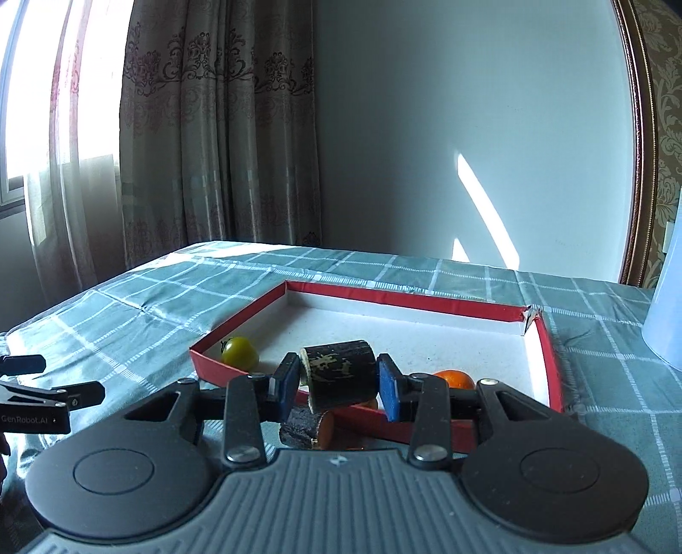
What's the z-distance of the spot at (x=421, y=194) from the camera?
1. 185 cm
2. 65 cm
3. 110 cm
3
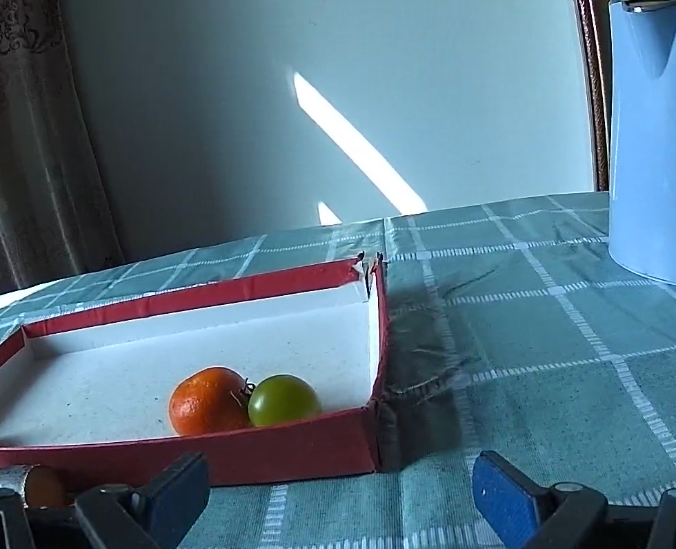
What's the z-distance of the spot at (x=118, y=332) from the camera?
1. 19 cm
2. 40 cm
2
